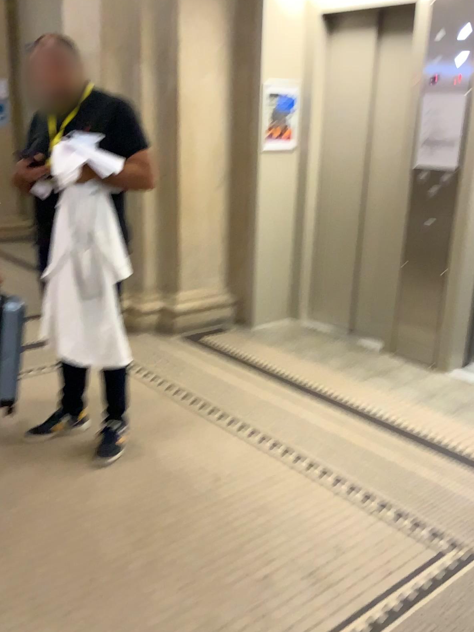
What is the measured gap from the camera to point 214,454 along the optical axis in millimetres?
2999

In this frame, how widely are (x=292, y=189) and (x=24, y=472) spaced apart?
9.20 feet

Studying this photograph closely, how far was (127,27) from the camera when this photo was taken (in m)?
4.21

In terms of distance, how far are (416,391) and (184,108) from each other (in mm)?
2386

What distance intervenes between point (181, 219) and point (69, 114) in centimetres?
193

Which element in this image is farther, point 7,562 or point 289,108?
point 289,108

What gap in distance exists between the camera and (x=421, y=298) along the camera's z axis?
4047mm

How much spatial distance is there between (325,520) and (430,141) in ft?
7.87

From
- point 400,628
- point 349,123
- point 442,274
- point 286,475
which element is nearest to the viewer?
point 400,628

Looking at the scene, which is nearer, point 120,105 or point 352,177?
point 120,105

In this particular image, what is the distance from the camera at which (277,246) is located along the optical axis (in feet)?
15.6

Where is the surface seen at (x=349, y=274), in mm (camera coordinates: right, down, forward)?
(824, -307, 4673)

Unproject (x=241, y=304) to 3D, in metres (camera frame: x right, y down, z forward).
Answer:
(0.03, -0.09, 4.90)

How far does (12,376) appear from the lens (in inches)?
116

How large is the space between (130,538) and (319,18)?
3.61 m

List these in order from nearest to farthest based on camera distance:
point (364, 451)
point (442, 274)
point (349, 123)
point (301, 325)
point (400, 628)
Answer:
point (400, 628), point (364, 451), point (442, 274), point (349, 123), point (301, 325)

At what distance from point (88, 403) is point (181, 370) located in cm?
74

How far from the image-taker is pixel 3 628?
195cm

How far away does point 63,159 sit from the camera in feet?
8.28

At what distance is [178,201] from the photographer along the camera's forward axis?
176 inches

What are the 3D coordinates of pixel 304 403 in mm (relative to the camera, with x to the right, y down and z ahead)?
(380, 492, 3600)

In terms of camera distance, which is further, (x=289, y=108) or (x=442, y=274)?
(x=289, y=108)

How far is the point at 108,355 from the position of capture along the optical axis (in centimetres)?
275
